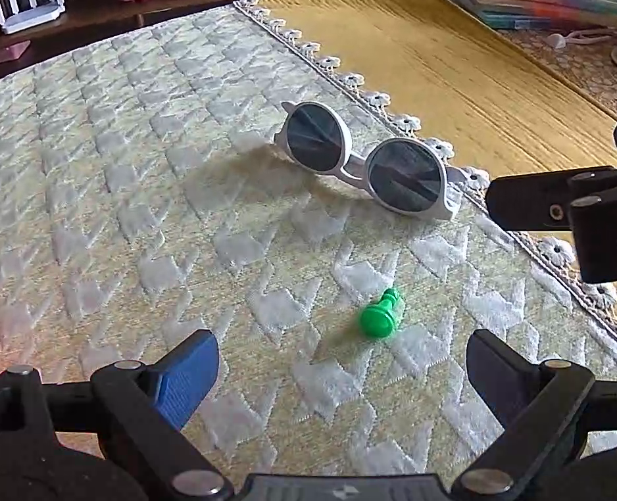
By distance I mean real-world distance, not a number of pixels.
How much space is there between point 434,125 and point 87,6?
1551 mm

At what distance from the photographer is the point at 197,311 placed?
0.231 meters

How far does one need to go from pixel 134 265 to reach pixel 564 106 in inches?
13.19

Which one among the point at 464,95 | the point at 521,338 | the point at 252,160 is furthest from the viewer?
the point at 464,95

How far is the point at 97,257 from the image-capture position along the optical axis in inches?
10.07

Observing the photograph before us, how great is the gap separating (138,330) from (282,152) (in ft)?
0.482

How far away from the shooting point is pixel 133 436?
7.2 centimetres

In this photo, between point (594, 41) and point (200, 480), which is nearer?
point (200, 480)

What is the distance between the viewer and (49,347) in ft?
0.714

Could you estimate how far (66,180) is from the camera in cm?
30.1

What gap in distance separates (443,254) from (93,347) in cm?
18.1

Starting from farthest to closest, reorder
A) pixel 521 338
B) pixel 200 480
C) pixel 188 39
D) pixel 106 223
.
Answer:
pixel 188 39, pixel 106 223, pixel 521 338, pixel 200 480

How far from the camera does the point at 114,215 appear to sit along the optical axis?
27.7cm

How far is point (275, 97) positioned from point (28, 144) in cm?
19.7

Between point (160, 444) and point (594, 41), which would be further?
point (594, 41)

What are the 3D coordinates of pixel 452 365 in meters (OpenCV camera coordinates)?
(0.063, 0.051, 0.206)

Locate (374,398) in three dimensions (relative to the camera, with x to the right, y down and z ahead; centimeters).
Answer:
(2.7, 6.2, 19.8)

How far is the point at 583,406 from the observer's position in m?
0.082

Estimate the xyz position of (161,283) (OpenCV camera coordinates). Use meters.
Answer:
(-0.075, 0.017, 0.243)

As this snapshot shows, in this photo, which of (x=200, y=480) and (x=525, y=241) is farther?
(x=525, y=241)

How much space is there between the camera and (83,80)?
393 millimetres

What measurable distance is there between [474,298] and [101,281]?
191 mm

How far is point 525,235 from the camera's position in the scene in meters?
0.254
